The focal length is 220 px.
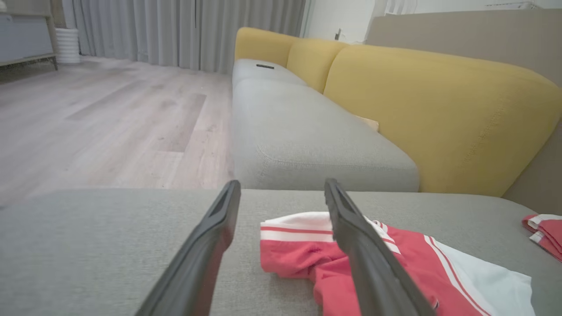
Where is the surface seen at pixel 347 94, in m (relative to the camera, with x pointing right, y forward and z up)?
(0.385, 1.249, 0.428)

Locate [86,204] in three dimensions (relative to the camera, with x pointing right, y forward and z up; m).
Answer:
(-0.265, 0.282, -0.050)

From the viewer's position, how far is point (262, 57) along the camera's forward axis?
255.3 centimetres

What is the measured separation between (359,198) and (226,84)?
2.681 m

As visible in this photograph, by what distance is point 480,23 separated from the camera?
852 millimetres

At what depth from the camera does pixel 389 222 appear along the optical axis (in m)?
0.336

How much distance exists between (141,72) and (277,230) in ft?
10.106

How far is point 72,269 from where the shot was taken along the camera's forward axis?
0.198 metres

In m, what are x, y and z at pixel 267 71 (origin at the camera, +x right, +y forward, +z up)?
(-0.109, 1.671, 0.756)

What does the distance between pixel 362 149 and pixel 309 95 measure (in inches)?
22.82

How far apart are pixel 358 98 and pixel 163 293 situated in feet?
4.042

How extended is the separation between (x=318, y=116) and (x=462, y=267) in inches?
25.88

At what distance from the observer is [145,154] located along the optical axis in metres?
1.042

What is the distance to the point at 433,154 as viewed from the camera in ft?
2.295

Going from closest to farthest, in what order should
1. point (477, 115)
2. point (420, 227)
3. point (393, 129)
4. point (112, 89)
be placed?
1. point (420, 227)
2. point (477, 115)
3. point (393, 129)
4. point (112, 89)

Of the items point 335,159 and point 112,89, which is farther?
point 112,89

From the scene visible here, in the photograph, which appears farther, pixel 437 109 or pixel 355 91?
pixel 355 91

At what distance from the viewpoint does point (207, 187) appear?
3.011 ft

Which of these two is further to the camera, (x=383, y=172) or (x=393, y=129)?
(x=393, y=129)

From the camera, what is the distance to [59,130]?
108.5 cm

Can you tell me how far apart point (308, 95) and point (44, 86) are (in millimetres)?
2075

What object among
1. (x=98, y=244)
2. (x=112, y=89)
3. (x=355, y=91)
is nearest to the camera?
(x=98, y=244)

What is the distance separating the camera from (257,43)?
2.482m
